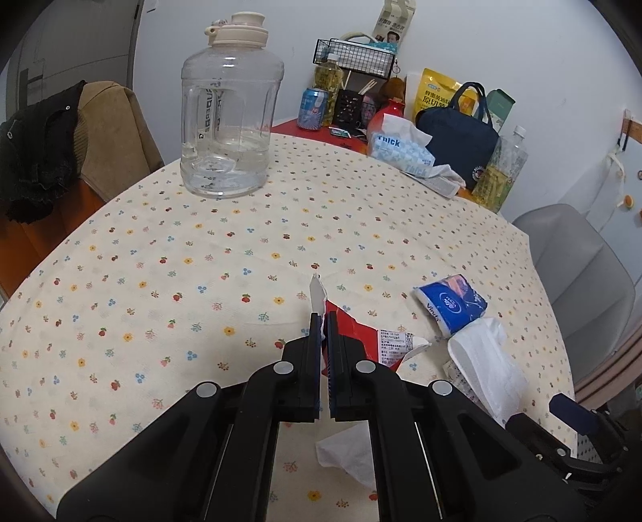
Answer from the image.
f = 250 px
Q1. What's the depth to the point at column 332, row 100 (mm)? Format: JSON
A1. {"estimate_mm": 620}

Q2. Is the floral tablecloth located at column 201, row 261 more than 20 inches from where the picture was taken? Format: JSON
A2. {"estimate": false}

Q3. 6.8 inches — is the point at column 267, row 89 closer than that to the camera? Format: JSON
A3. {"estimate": false}

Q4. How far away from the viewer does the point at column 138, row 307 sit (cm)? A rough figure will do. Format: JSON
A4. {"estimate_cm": 15}

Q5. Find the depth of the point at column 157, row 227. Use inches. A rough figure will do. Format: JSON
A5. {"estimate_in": 9}

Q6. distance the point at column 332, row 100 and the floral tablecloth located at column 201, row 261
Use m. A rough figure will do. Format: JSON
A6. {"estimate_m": 0.64}

